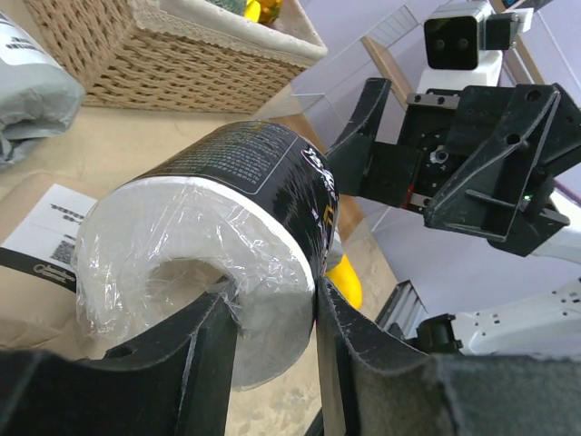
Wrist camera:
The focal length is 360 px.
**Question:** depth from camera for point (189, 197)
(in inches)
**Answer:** 5

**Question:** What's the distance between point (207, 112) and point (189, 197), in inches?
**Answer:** 20

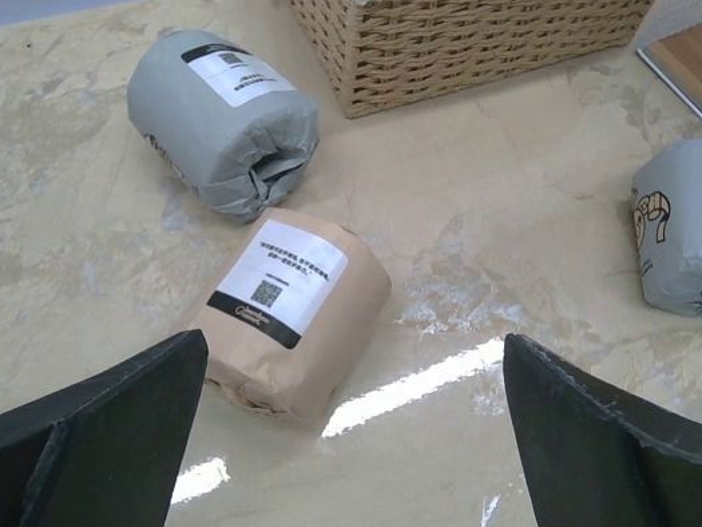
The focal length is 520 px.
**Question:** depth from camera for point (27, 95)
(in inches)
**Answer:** 19

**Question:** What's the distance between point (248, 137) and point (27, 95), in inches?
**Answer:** 11

